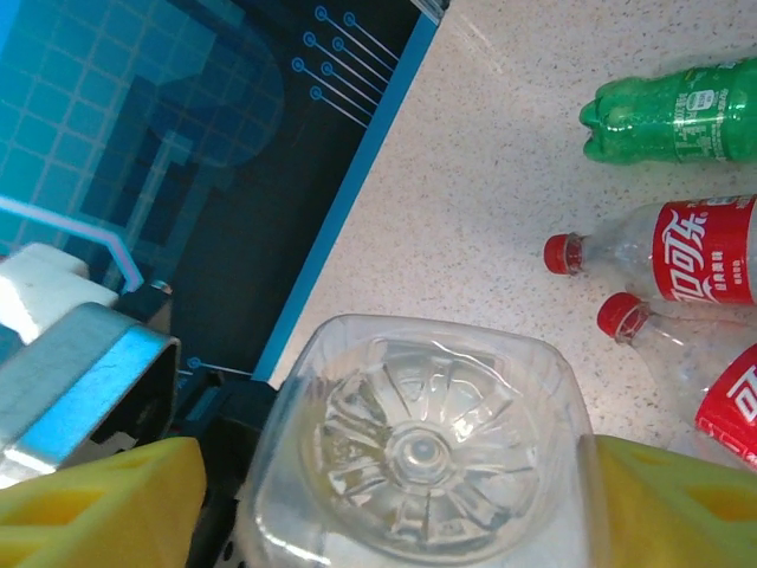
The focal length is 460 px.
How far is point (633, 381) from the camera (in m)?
0.312
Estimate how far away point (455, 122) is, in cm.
53.7
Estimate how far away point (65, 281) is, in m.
0.107
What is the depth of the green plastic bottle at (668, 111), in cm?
29.0
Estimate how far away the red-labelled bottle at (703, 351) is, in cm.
28.6
